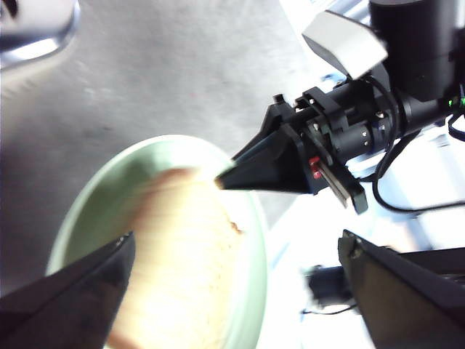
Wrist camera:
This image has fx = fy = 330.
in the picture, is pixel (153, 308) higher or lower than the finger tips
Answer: Lower
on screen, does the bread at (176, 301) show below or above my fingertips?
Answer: Below
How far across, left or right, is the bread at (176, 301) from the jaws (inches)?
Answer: 1.6 in to the left
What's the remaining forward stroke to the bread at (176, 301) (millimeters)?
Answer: About 67 mm
